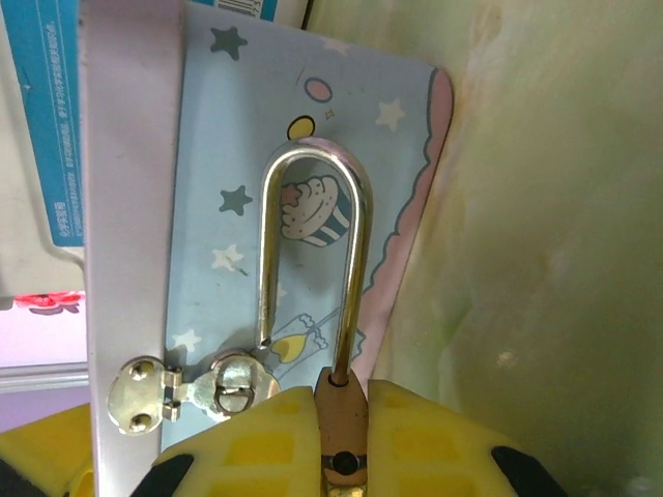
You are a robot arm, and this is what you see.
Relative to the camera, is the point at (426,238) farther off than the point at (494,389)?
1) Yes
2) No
1
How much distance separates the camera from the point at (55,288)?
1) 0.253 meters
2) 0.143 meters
1
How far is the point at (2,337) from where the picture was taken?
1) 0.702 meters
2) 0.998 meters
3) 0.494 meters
1
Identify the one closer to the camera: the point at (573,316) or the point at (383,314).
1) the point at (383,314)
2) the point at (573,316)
2
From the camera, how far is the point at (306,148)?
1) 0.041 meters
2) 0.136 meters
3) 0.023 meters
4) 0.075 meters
4
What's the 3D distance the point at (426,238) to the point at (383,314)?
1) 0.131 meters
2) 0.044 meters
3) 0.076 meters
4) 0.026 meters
4
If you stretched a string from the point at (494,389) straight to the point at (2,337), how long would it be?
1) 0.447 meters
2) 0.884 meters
2
